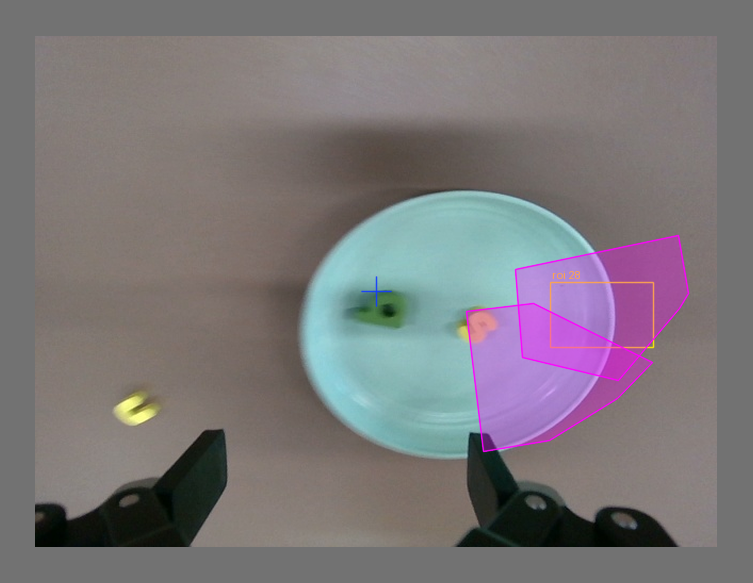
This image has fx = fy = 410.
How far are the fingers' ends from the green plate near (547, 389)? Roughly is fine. Approximately 183 mm.
